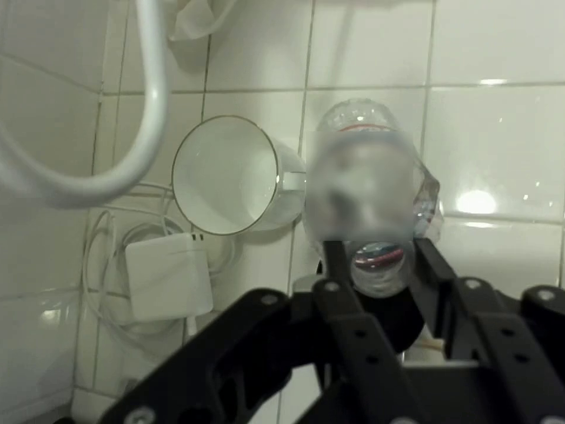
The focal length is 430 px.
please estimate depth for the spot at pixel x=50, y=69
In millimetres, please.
424 millimetres.
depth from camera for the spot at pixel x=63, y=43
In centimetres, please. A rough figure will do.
44 centimetres.
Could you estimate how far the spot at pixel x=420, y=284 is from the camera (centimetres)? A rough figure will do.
15 centimetres.
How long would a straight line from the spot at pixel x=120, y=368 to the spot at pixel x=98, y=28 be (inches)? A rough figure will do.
14 inches.
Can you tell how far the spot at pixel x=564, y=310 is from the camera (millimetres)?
109 millimetres.
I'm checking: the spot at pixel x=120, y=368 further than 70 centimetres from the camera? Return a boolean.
False
